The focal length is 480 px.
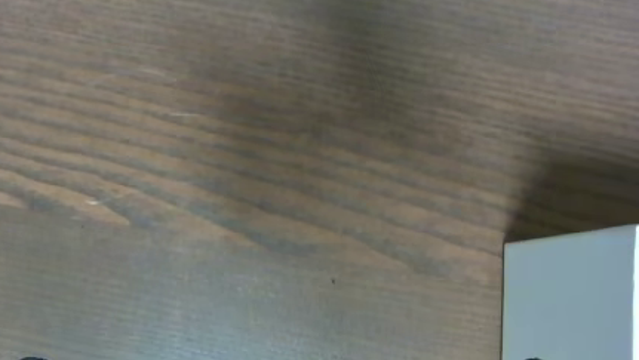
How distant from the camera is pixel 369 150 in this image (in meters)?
0.29

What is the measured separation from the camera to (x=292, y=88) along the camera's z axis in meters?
0.29

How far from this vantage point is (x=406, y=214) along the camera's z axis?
283 mm

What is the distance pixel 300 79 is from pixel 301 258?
106 millimetres

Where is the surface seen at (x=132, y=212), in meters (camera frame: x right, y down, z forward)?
(-0.106, 0.018, 0.264)

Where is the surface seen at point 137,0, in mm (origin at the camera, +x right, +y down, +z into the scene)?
(-111, -108, 290)

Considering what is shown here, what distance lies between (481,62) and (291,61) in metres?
0.12

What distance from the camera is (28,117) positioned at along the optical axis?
26.8 centimetres

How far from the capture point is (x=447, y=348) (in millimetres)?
270

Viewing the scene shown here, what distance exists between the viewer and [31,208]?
0.26m

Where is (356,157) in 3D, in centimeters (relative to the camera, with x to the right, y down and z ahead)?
(2.1, -1.2, 28.6)

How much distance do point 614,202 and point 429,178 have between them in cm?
11.2

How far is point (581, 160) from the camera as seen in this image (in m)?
0.30

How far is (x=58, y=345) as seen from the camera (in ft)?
0.80

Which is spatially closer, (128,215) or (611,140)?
(128,215)

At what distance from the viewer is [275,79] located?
290 millimetres

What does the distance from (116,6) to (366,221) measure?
0.20 metres

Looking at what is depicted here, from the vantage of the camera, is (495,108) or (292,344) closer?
(292,344)

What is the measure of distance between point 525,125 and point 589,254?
0.370ft

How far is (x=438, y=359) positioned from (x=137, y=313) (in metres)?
0.17

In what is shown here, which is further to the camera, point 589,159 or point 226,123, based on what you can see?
point 589,159
